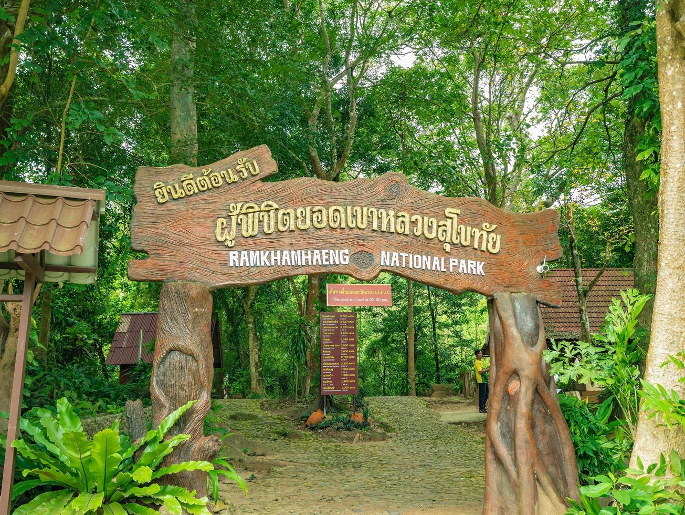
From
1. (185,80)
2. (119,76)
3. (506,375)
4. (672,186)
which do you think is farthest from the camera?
(185,80)

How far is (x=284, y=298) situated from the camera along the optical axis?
61.0 ft

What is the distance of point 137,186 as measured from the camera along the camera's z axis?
16.5 ft

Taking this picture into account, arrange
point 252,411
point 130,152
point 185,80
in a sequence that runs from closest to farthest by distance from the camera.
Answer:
1. point 185,80
2. point 130,152
3. point 252,411

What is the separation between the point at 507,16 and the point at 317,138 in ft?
18.1

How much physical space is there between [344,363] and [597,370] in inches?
282

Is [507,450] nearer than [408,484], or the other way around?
[507,450]

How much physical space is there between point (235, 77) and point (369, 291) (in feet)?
13.4

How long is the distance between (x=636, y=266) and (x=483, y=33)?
20.0ft

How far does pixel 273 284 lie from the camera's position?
59.9 ft

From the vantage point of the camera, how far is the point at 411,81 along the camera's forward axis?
1368 cm

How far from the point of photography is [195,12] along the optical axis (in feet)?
28.6

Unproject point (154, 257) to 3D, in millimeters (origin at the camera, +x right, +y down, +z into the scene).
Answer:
(-1721, -2, 4938)

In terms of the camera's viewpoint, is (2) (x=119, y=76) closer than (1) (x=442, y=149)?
Yes

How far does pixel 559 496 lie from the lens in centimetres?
513

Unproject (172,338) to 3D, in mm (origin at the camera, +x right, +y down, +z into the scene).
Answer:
(-1535, 727, 4879)

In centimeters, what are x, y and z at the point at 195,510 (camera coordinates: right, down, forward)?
(-118, 202, 432)

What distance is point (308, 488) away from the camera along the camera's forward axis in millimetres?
7266

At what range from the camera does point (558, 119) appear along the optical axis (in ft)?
41.5

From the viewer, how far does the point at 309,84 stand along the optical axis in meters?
13.0

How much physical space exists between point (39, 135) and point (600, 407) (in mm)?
8523

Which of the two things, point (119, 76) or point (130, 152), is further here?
point (130, 152)

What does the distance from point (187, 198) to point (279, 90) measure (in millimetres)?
7279
